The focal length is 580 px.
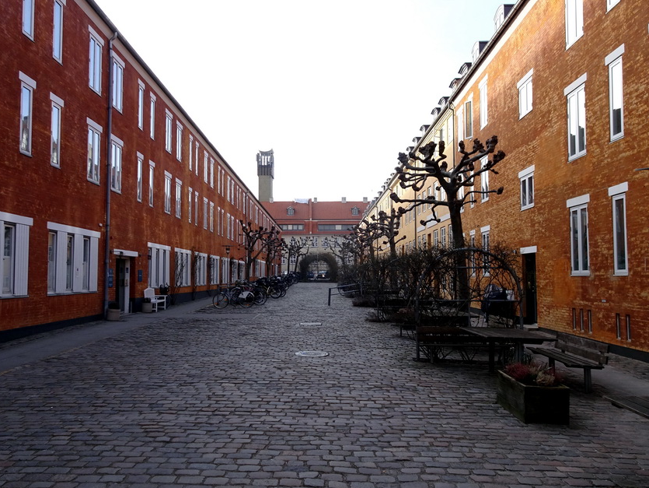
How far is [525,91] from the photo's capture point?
20.0 metres

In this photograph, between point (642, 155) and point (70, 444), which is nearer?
point (70, 444)

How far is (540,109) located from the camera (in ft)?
59.9

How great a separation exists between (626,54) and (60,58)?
595 inches

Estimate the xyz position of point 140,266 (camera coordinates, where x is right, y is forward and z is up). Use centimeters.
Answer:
(-789, 2451, -97)

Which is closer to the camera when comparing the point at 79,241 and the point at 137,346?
the point at 137,346

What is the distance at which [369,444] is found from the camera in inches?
228

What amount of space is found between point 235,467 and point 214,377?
174 inches

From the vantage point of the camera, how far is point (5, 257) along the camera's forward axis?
14.0 m

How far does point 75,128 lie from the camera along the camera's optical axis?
18073 millimetres

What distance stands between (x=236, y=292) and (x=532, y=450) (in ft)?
78.8

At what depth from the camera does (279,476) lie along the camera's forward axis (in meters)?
4.86

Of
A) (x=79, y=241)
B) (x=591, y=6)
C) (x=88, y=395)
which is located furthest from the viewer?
(x=79, y=241)

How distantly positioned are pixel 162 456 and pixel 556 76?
51.5 feet

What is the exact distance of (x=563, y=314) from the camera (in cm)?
1632

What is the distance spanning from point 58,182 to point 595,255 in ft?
48.0

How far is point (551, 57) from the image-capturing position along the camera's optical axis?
17.4 metres

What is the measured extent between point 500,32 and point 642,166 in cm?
1227

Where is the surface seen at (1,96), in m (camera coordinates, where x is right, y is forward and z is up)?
(-7.71, 13.57, 3.51)

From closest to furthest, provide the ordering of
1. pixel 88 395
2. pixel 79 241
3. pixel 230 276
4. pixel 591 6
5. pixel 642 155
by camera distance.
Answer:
pixel 88 395, pixel 642 155, pixel 591 6, pixel 79 241, pixel 230 276

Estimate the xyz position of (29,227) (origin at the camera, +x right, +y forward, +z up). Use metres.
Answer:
(-7.75, 14.91, 0.43)

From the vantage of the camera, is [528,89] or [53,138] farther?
[528,89]

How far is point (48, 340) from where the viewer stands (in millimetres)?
14345
